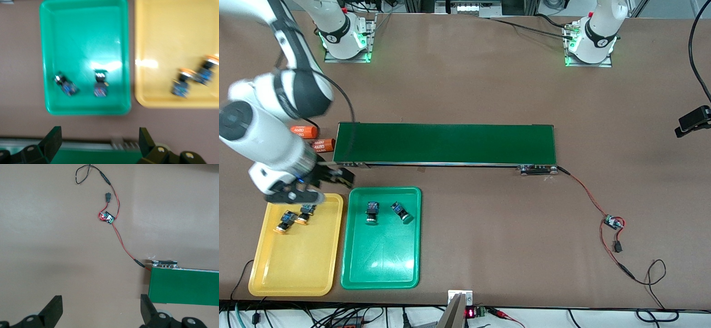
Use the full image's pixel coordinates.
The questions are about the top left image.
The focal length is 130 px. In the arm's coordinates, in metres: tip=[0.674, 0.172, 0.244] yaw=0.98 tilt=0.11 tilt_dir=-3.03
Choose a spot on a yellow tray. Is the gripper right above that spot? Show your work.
Yellow tray: pixel (171, 30)
Spot straight below the gripper: (111, 99)
Offset right in the picture ≈ 0.176 m
Offset up in the picture ≈ 0.199 m
Picture right, in the arm's axes = (cos(yaw), sin(yaw)) = (cos(0.98), sin(0.98)) = (0.557, 0.830)
Picture up, in the arm's axes = (-sin(yaw), cos(yaw)) = (-0.830, 0.557)
Move = offset right × picture right + offset up × picture up = 0.176 × (0.557, 0.830) + 0.199 × (-0.830, 0.557) = (-0.067, 0.257) m
Target = tip + move = (0.674, 0.172) + (-0.067, 0.257) = (0.607, 0.429) m
Length of the move = √((-0.067)² + 0.257²) = 0.266 m
Lined up (within 0.02 m)? 0.266 ≥ 0.02, so no
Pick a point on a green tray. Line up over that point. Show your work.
Green tray: pixel (85, 30)
Spot straight below the gripper: (111, 99)
Offset right in the picture ≈ -0.074 m
Offset up in the picture ≈ 0.208 m
Picture right, in the arm's axes = (cos(yaw), sin(yaw)) = (cos(0.98), sin(0.98)) = (0.557, 0.830)
Picture up, in the arm's axes = (-sin(yaw), cos(yaw)) = (-0.830, 0.557)
Move = offset right × picture right + offset up × picture up = -0.074 × (0.557, 0.830) + 0.208 × (-0.830, 0.557) = (-0.214, 0.054) m
Target = tip + move = (0.674, 0.172) + (-0.214, 0.054) = (0.460, 0.226) m
Length of the move = √((-0.214)² + 0.054²) = 0.221 m
Lined up already (within 0.02 m)? 0.221 ≥ 0.02, so no
